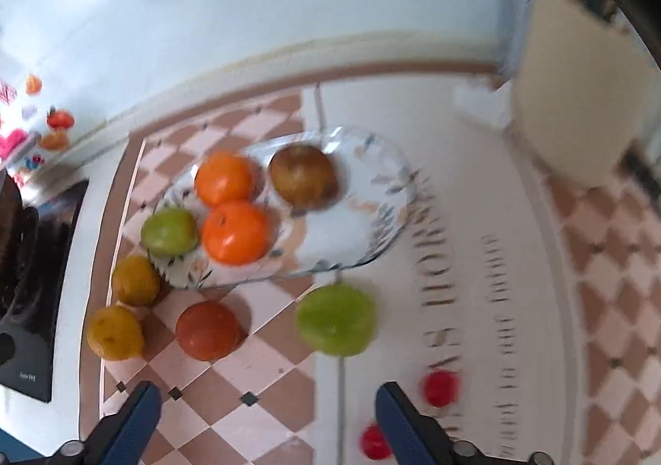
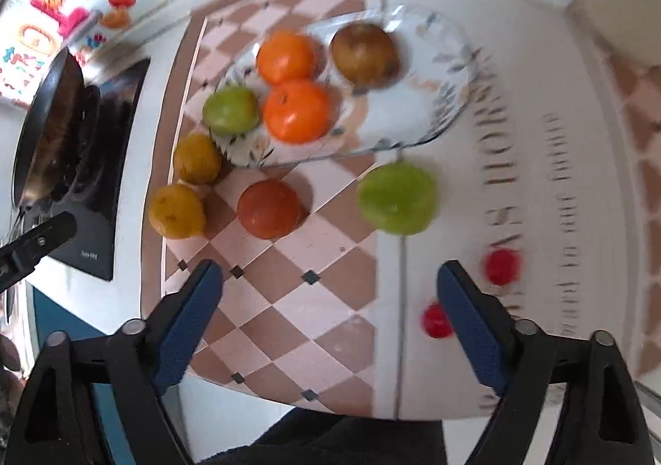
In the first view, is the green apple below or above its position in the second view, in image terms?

below

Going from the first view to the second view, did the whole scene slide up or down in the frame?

up

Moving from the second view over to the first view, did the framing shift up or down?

up

